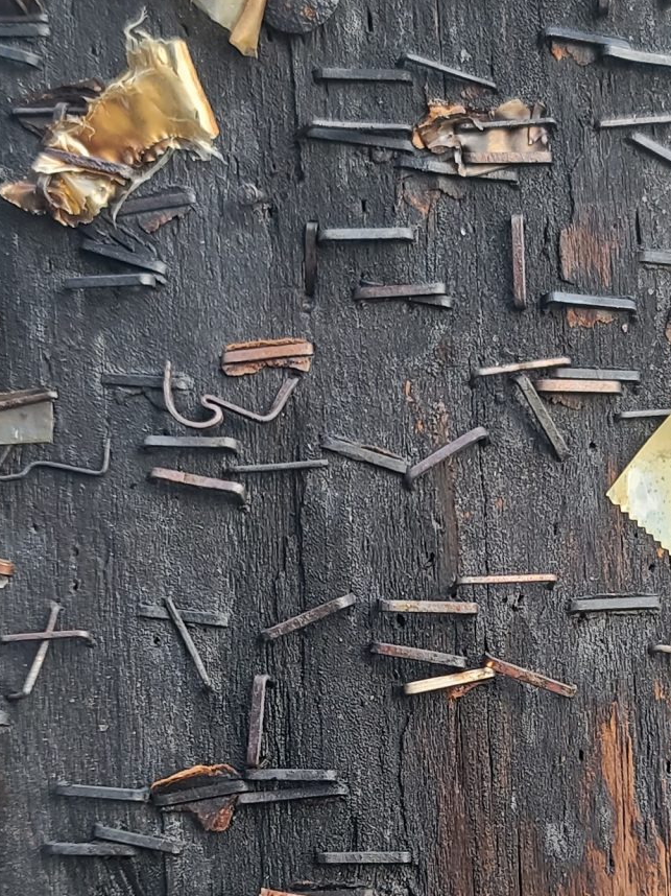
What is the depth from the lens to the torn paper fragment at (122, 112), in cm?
27.2
